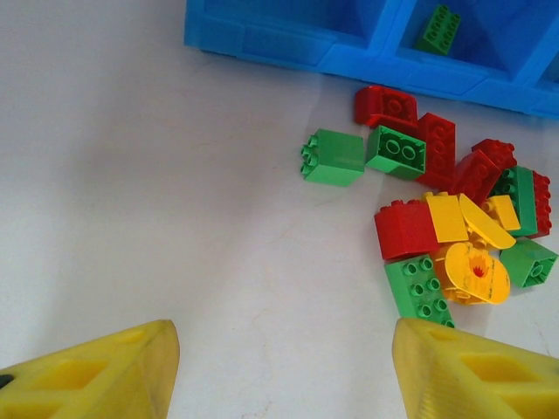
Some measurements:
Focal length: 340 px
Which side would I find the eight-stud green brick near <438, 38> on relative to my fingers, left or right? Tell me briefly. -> Right, judging by the image.
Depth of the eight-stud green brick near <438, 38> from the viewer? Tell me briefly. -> Approximately 14 inches.
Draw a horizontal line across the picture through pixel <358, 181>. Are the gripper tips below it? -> Yes.
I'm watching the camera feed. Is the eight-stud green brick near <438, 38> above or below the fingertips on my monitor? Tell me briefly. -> The eight-stud green brick near <438, 38> appears above the fingertips in the camera image.
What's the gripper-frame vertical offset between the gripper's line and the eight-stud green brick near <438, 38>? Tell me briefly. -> Roughly 3 inches up.
